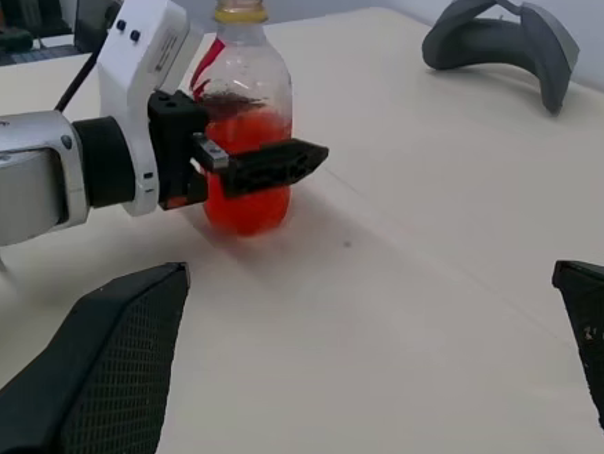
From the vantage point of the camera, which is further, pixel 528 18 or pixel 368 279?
pixel 528 18

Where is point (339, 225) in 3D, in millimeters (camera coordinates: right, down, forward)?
(28, -1, 390)

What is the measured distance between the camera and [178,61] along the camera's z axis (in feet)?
0.96

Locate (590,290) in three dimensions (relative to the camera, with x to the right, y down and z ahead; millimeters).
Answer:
(48, 11, 88)

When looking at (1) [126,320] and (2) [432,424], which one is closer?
(1) [126,320]

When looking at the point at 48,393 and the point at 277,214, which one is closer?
the point at 48,393

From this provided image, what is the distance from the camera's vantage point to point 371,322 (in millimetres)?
312

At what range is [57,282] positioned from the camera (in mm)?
322

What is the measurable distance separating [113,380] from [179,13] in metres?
0.24

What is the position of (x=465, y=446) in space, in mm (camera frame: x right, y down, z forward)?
(76, 102, 250)

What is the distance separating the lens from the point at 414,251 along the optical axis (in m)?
0.37

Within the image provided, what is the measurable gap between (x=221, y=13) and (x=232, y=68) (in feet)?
0.10

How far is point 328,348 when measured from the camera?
0.967 feet

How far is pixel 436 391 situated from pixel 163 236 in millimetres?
201

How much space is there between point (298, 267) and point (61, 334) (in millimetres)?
281

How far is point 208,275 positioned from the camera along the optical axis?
0.34 meters

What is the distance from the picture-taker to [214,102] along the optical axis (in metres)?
0.31

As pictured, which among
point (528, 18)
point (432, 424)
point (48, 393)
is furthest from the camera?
point (528, 18)

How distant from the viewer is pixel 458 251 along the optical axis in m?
0.37

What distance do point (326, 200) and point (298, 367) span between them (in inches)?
6.40

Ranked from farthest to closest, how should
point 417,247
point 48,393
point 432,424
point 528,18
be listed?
point 528,18, point 417,247, point 432,424, point 48,393

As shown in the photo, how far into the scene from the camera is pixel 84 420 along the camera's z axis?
6.2 cm

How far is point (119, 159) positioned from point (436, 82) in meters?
0.45
